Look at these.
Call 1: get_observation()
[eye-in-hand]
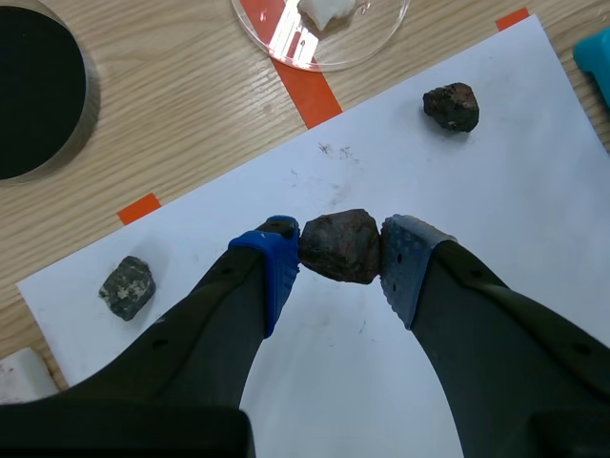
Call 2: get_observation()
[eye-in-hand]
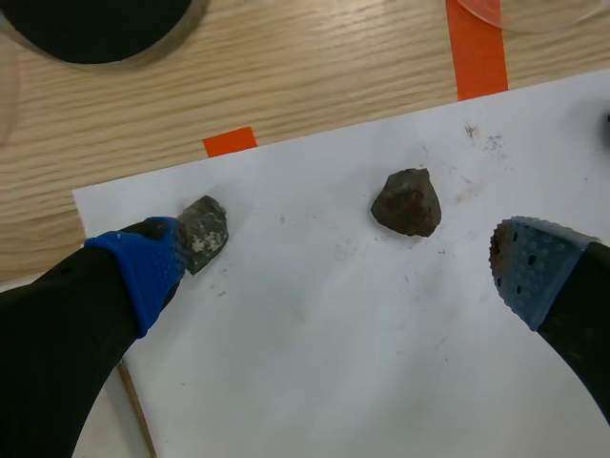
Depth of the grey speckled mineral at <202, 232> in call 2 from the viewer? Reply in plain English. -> The camera is separated from the grey speckled mineral at <202, 232> in call 2 by 5.3 inches.
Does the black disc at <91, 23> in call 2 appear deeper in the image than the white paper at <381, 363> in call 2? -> No.
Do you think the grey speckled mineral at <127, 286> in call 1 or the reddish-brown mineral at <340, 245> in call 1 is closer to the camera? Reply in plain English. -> Of the reddish-brown mineral at <340, 245> in call 1 and the grey speckled mineral at <127, 286> in call 1, the one nearer the lens is the reddish-brown mineral.
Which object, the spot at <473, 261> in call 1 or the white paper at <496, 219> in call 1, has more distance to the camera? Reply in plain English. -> Of the spot at <473, 261> in call 1 and the white paper at <496, 219> in call 1, the camera is farther from the white paper at <496, 219> in call 1.
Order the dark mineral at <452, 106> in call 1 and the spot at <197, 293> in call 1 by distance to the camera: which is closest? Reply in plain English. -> Looking at the dark mineral at <452, 106> in call 1 and the spot at <197, 293> in call 1, what sits nearer the lens is the spot at <197, 293> in call 1.
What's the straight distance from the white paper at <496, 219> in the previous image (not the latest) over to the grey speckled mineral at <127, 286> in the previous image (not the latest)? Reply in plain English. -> A straight line from the white paper at <496, 219> in the previous image (not the latest) to the grey speckled mineral at <127, 286> in the previous image (not the latest) would be 7.1 inches long.
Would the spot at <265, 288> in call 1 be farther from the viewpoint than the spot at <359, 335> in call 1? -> No.
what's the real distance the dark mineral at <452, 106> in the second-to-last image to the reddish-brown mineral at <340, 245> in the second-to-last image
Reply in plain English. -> The dark mineral at <452, 106> in the second-to-last image and the reddish-brown mineral at <340, 245> in the second-to-last image are 3.7 inches apart.
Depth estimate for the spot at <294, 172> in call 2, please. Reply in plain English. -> Looking through the camera, the spot at <294, 172> in call 2 is about 5.9 inches away.
